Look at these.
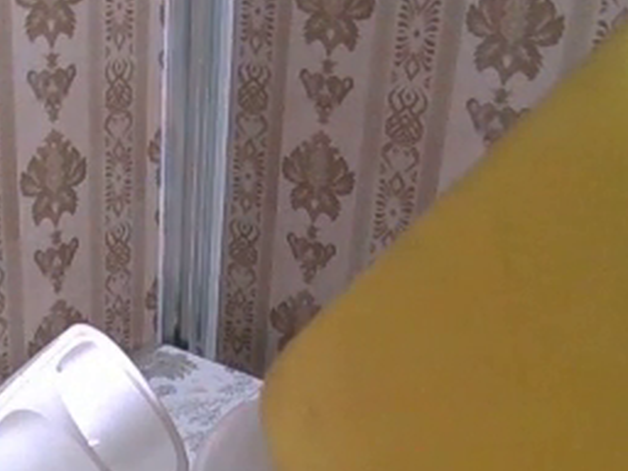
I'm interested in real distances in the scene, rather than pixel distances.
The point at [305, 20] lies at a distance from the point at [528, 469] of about 29 in.
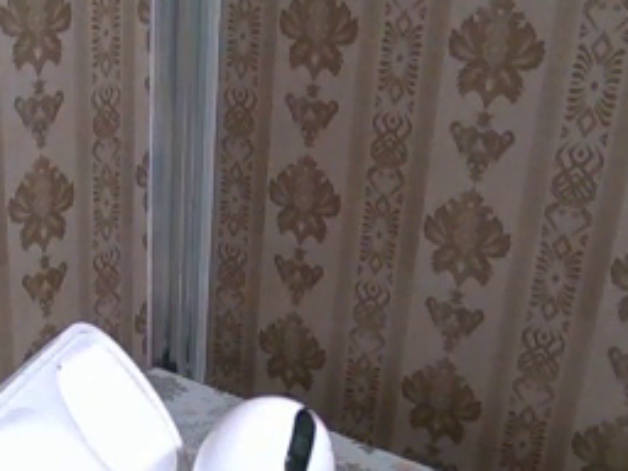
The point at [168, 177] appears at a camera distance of 33 in.
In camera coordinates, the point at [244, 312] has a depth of 34 in.
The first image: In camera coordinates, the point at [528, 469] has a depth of 2 in.
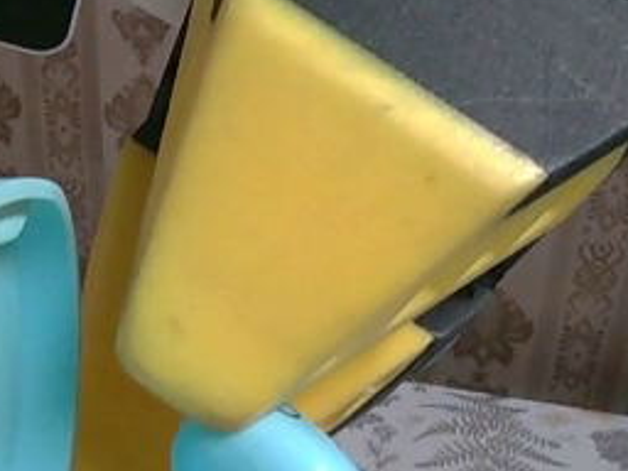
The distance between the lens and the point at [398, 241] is 4 in.
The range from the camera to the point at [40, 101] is 30 in.
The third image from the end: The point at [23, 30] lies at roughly 26 in from the camera.
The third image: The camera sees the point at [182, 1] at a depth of 7 in.
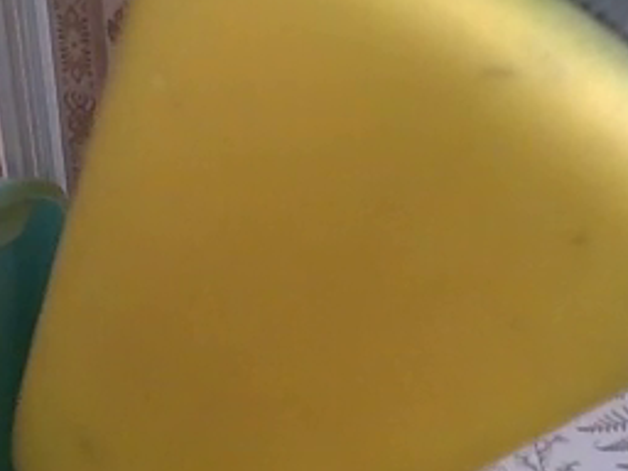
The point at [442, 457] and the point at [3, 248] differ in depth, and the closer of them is the point at [442, 457].
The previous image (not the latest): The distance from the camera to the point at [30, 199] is 3 in.
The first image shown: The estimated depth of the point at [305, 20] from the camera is 30 in.
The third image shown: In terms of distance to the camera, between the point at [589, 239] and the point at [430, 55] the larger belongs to the point at [589, 239].
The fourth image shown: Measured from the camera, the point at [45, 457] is 2 in away.
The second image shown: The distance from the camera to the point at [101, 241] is 31 in.
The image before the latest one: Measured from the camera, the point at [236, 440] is 4 in away.
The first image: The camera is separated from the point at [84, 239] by 30 in.
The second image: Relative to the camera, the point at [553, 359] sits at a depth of 28 in.
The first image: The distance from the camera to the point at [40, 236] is 28 in.
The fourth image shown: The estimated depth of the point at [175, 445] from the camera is 2 in.
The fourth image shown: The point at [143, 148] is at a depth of 2 in.
